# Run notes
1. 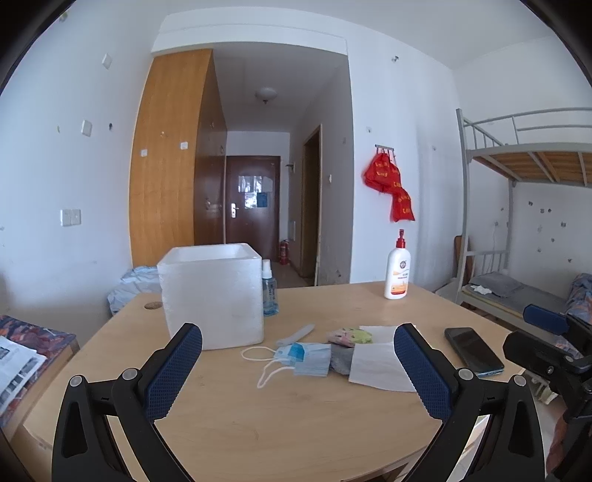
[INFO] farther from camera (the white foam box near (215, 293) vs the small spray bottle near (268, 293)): The small spray bottle.
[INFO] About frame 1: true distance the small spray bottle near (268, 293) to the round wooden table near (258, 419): 310 millimetres.
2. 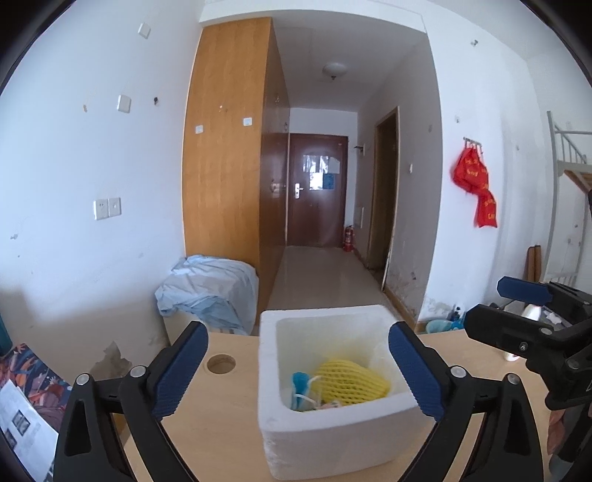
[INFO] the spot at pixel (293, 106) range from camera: 3358 millimetres.
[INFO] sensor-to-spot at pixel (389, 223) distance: 2776 millimetres.
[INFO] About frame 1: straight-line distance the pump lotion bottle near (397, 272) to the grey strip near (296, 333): 344 millimetres.
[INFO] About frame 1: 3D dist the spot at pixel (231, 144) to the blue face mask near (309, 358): 4381 millimetres.
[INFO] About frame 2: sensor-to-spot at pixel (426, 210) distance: 1550 millimetres.
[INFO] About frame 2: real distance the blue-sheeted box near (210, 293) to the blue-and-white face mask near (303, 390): 1072 millimetres.
